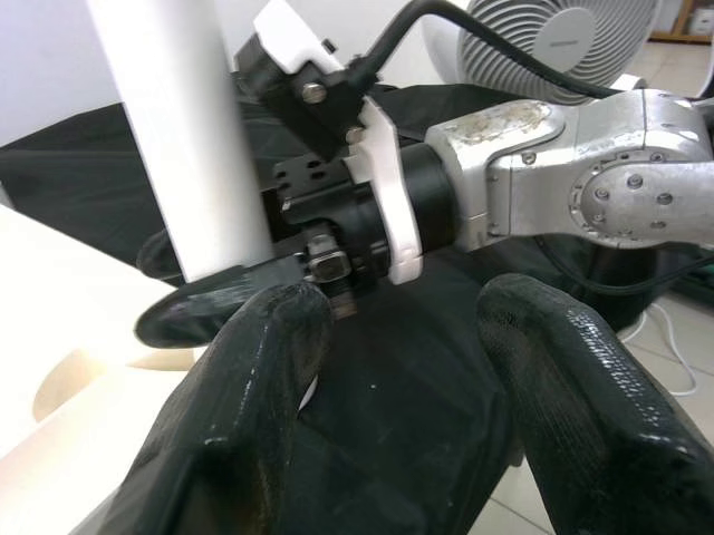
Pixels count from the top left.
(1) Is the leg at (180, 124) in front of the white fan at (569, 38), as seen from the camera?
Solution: yes
